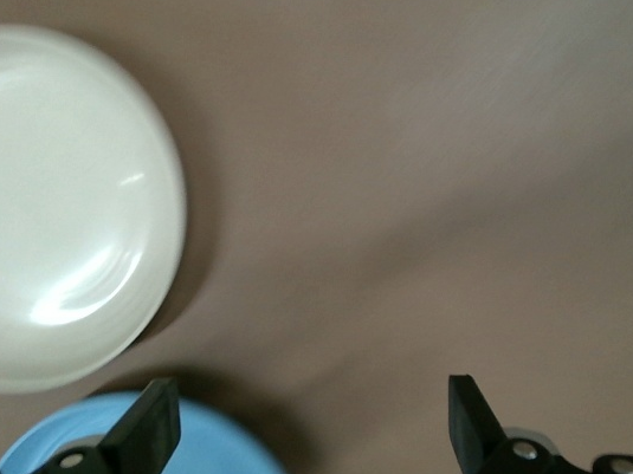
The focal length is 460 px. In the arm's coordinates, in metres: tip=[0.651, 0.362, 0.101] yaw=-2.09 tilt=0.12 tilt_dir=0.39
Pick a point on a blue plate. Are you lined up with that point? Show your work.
Blue plate: pixel (218, 459)
Going straight down, the gripper lands at: (343, 310)
Offset right in the picture ≈ -0.075 m
Offset up in the picture ≈ -0.090 m
Picture right, in the arm's axes = (cos(yaw), sin(yaw)) = (cos(-2.09), sin(-2.09)) = (-0.496, -0.868)
Picture up, in the arm's axes = (-sin(yaw), cos(yaw)) = (0.868, -0.496)
Move = offset right × picture right + offset up × picture up = -0.075 × (-0.496, -0.868) + (-0.090) × (0.868, -0.496) = (-0.041, 0.110) m
New position = tip + move = (0.651, 0.362) + (-0.041, 0.110) = (0.610, 0.472) m
Length of the move = √((-0.041)² + 0.110²) = 0.117 m
Lined up (within 0.02 m)? 0.117 ≥ 0.02, so no
